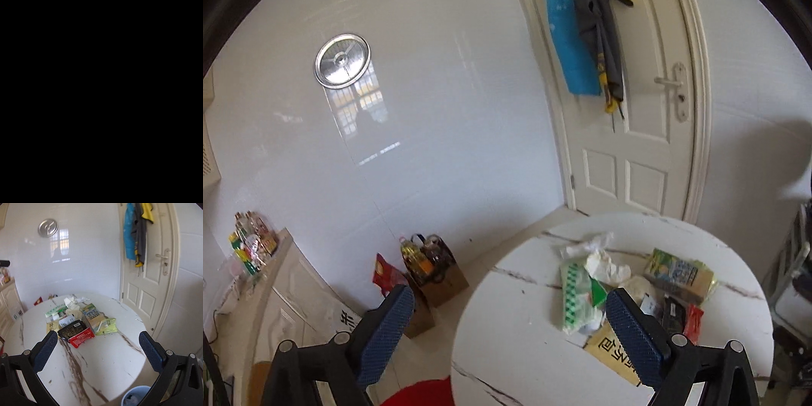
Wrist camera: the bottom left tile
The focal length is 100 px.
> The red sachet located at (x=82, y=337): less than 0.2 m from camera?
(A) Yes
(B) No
B
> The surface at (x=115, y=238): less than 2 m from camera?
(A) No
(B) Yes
B
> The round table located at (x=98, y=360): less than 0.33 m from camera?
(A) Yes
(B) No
A
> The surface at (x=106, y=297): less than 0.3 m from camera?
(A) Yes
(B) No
B
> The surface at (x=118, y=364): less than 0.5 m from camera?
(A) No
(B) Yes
B
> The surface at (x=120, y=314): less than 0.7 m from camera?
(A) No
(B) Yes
B
